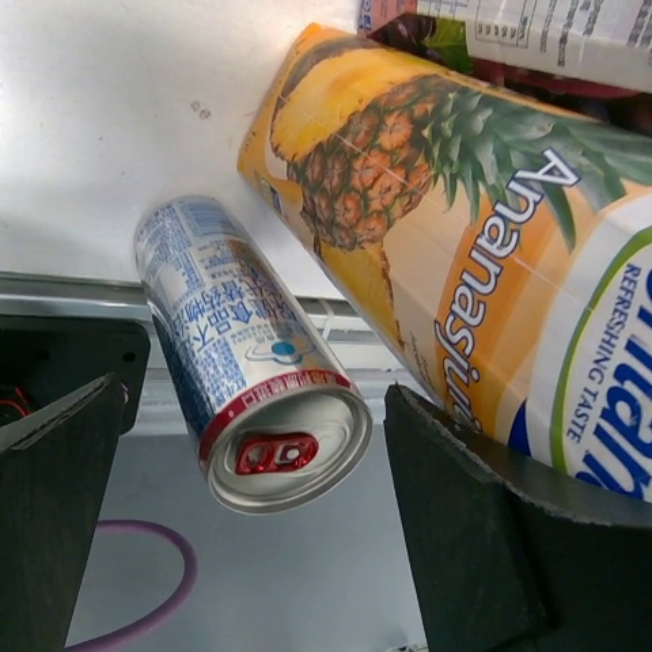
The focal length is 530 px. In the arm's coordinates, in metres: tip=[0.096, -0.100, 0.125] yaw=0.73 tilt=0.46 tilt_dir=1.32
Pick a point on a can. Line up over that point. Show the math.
Can: pixel (273, 410)
Spot straight below the gripper: (252, 392)
Gap right in the picture ≈ 0.002 m
Gap up in the picture ≈ 0.002 m
Picture right, in the arm's axes = (cos(yaw), sin(yaw)) = (cos(0.73), sin(0.73)) = (0.745, 0.667)
Picture up, in the arm's axes = (-sin(yaw), cos(yaw)) = (-0.667, 0.745)
Move = gap right × picture right + gap up × picture up = 0.002 × (0.745, 0.667) + 0.002 × (-0.667, 0.745) = (0.000, 0.003) m
Target = tip + move = (0.096, -0.100) + (0.000, 0.003) = (0.096, -0.097) m
Length of the move = √(0.000² + 0.003²) = 0.003 m
Lined up before the move (within 0.02 m)? 0.003 < 0.02, so yes
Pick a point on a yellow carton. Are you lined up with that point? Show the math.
Yellow carton: pixel (518, 241)
Spot straight below the gripper: (252, 392)
Gap right in the picture ≈ 0.044 m
Gap up in the picture ≈ 0.056 m
Picture right, in the arm's axes = (cos(yaw), sin(yaw)) = (cos(0.73), sin(0.73)) = (0.745, 0.667)
Picture up, in the arm's axes = (-sin(yaw), cos(yaw)) = (-0.667, 0.745)
Move = gap right × picture right + gap up × picture up = 0.044 × (0.745, 0.667) + 0.056 × (-0.667, 0.745) = (-0.005, 0.071) m
Target = tip + move = (0.096, -0.100) + (-0.005, 0.071) = (0.091, -0.029) m
Length of the move = √((-0.005)² + 0.071²) = 0.071 m
Lined up (within 0.02 m)? 0.071 ≥ 0.02, so no
